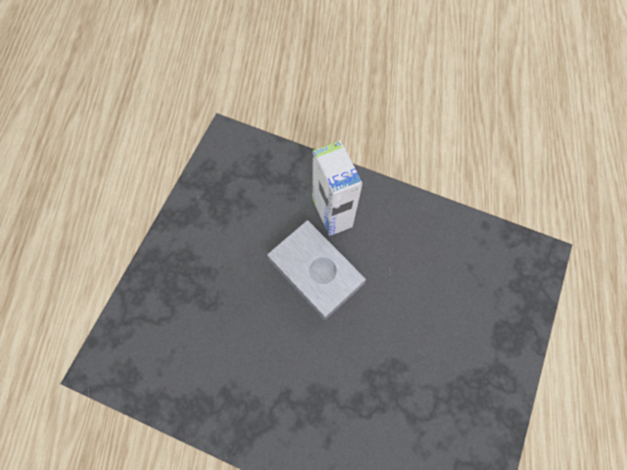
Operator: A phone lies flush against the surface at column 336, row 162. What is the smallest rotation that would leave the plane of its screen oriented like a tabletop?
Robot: approx. 0 degrees
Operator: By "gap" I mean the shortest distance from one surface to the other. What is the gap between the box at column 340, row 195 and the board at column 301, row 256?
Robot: approx. 0.9 cm
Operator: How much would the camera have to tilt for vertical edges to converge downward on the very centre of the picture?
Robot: approx. 20 degrees
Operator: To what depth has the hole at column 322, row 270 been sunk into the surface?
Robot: approx. 1.3 cm
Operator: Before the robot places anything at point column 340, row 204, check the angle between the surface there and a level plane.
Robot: approx. 90 degrees
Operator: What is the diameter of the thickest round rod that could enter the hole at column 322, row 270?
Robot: approx. 2.4 cm
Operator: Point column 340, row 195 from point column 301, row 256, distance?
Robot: approx. 8.0 cm
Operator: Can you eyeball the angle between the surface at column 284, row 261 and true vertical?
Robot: approx. 89 degrees
